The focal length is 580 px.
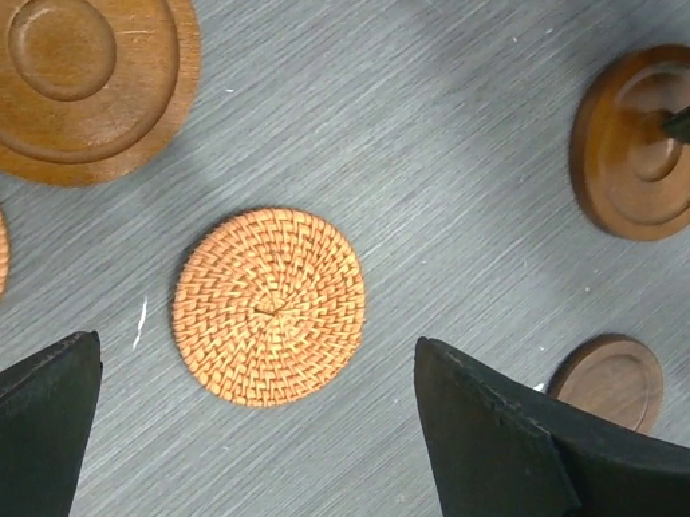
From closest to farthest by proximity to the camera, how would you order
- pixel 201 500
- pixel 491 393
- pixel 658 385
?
pixel 491 393
pixel 201 500
pixel 658 385

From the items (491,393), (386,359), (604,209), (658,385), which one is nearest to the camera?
(491,393)

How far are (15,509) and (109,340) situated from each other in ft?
0.557

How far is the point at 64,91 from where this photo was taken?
8.76 inches

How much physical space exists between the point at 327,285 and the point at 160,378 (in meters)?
0.093

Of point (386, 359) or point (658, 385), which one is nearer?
point (386, 359)

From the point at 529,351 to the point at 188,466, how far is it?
0.684 ft

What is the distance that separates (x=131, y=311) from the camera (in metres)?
0.255

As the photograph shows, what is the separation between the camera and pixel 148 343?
0.260m

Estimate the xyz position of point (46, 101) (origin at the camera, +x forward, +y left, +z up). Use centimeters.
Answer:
(21.8, 11.9, 6.3)

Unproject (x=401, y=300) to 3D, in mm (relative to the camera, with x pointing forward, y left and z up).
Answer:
(315, -29, -23)

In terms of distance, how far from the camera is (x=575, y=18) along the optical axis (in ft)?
1.073

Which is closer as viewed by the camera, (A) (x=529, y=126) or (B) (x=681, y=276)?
(A) (x=529, y=126)

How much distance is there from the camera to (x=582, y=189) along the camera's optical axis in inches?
13.55

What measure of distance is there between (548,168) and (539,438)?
10.90 inches

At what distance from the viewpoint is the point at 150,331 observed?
260 mm

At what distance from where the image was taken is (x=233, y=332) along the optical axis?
271 mm

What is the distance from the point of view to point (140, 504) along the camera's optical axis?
272mm

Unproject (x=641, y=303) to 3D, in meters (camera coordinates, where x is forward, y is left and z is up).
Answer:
(0.390, -0.184, -0.029)

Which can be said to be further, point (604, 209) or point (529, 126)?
point (604, 209)

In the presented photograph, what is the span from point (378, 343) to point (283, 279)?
2.73 inches

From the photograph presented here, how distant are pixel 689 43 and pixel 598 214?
0.114 meters

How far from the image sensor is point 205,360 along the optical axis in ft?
0.878
